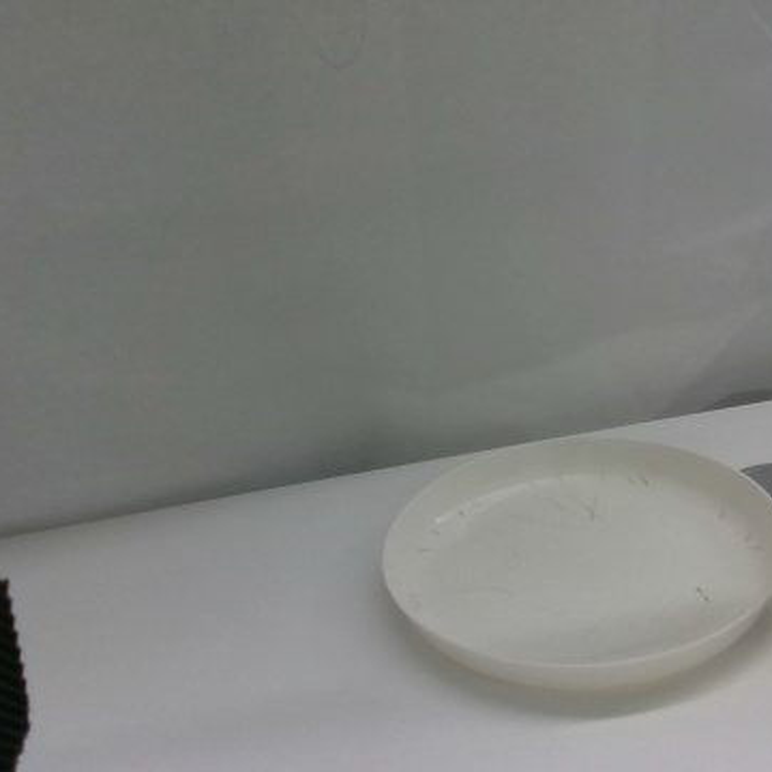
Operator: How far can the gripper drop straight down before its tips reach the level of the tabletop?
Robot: 188mm
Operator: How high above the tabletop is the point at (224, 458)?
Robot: 20mm
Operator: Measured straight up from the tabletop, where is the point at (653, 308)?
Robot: 62mm
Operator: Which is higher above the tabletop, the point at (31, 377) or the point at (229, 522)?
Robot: the point at (31, 377)
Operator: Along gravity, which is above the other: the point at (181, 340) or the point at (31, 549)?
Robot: the point at (181, 340)
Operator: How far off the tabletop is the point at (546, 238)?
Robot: 119mm
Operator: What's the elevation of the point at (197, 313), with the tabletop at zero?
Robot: 115mm
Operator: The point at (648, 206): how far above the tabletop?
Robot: 126mm
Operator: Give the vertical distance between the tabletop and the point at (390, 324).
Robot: 86mm
